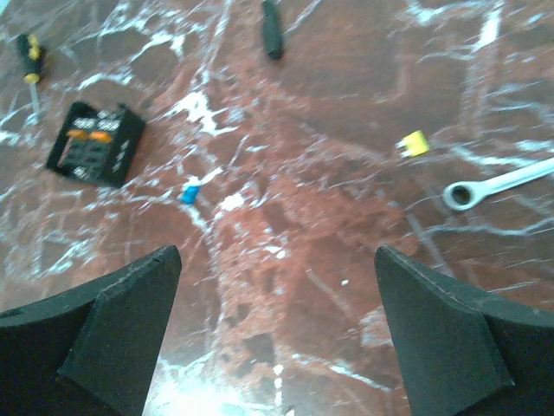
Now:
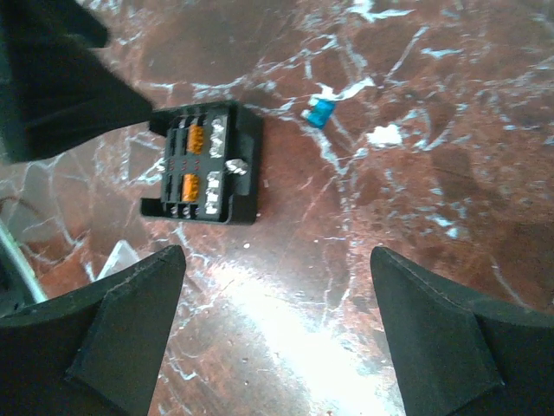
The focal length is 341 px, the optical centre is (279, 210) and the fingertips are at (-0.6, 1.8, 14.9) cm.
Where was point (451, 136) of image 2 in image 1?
[270, 195]
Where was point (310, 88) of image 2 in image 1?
[182, 180]
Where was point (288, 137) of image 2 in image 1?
[170, 214]
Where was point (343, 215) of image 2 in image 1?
[212, 260]
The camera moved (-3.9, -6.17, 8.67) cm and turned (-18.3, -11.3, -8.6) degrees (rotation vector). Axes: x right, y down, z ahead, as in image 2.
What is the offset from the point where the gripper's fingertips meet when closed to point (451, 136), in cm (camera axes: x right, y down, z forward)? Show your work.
In image 1: (270, 195)
Lens distortion: small
With the camera's turn undone = (270, 195) rotated by (18.3, 11.3, 8.6) degrees = (351, 83)
Shift in x = 351 − 451 = -100 px
Pixels from centre = 351 − 279 = 72 px
Depth = (focal length × move right − pixels from centre × move ahead) ÷ shift = (341 × (-3.9) − 72 × 8.67) ÷ (-100) = (-1329.9 − 624.24) ÷ (-100) = -1954.14 ÷ (-100) = 19.5 cm
Right of the camera = (x − centre x) × depth ÷ focal length = (451 − 279) × 19.5 ÷ 341 = 9.8 cm
Down from the camera = (y − centre y) × depth ÷ focal length = (136 − 210) × 19.5 ÷ 341 = -4.2 cm
Offset = (right, down, depth) − fingertips = (9.8, -4.2, 19.5) − (-0.6, 1.8, 14.9) = (10.4, -6.0, 4.6) cm
If I closed now, would that point be between the fingertips? no
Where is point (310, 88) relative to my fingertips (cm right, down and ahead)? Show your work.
In image 1: (182, 180)
Lens distortion: small
With the camera's turn undone = (182, 180) rotated by (18.3, 11.3, 8.6) degrees = (261, 56)
Shift in x = 261 − 310 = -49 px
Pixels from centre = 261 − 279 = -18 px
Depth = (focal length × move right − pixels from centre × move ahead) ÷ shift = (341 × (-3.9) − (-18) × 8.67) ÷ (-49) = (-1329.9 − (-156.06)) ÷ (-49) = -1173.84 ÷ (-49) = 24.0 cm
Right of the camera = (x − centre x) × depth ÷ focal length = (310 − 279) × 24.0 ÷ 341 = 2.2 cm
Down from the camera = (y − centre y) × depth ÷ focal length = (88 − 210) × 24.0 ÷ 341 = -8.6 cm
Offset = (right, down, depth) − fingertips = (2.2, -8.6, 24.0) − (-0.6, 1.8, 14.9) = (2.8, -10.4, 9.1) cm
If I closed now, would that point be between the fingertips? no
